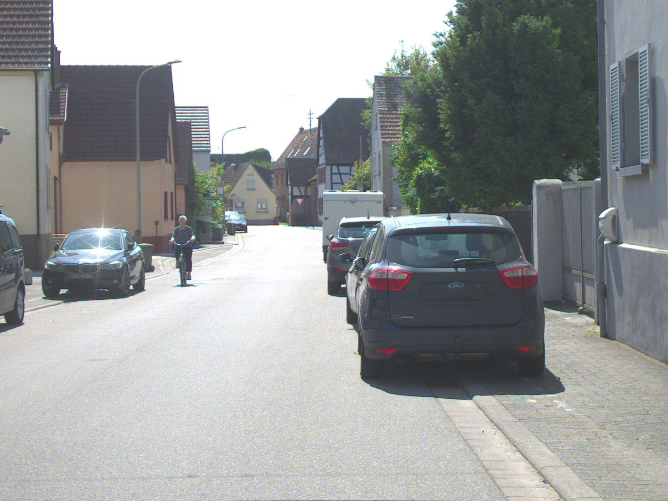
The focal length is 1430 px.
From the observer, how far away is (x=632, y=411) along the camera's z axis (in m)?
11.2

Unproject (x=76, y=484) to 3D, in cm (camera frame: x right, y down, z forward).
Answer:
(-149, 134, 826)

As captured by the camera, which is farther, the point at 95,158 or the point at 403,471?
the point at 95,158

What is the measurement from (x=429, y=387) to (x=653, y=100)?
4.66m

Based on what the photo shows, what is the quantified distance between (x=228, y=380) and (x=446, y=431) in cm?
364

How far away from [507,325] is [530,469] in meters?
4.39

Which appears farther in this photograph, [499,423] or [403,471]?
[499,423]

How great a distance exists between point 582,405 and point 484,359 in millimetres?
1874

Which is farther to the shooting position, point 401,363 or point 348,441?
point 401,363

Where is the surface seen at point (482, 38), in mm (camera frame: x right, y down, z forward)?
(2840, -4031, 27418)

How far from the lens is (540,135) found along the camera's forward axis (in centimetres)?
2599

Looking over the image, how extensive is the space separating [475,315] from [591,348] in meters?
3.30

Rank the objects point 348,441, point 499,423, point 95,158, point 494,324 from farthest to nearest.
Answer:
point 95,158 → point 494,324 → point 499,423 → point 348,441

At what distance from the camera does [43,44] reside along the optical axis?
1874 inches

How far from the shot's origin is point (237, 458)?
9199mm

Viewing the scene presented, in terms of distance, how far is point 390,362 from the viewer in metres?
13.4

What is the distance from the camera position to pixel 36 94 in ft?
154

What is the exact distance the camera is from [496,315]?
13305mm

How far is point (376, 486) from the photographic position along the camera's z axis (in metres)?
8.35

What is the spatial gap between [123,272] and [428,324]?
18.7 metres

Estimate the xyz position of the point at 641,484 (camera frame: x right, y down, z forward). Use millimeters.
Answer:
(1815, 1372, 8461)

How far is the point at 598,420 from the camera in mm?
10830

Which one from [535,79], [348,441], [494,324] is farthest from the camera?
[535,79]
